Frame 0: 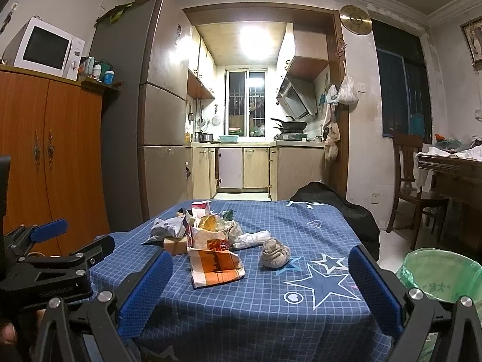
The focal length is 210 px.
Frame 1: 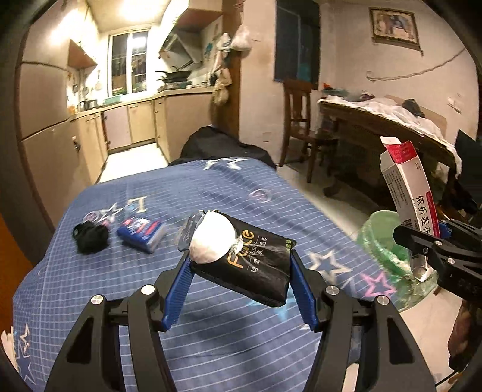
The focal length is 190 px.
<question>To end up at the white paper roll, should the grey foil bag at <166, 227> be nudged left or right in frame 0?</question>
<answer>right</answer>
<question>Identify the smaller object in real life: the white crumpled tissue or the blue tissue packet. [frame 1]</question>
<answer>the white crumpled tissue</answer>
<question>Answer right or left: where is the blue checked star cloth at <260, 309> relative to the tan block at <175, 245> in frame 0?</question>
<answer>right</answer>
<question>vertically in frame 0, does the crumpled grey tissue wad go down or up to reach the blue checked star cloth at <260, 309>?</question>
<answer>down</answer>
